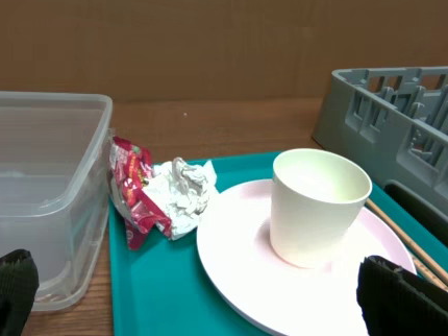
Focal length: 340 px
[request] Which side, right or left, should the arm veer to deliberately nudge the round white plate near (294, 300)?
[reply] right
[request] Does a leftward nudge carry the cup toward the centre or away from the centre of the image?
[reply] toward the centre
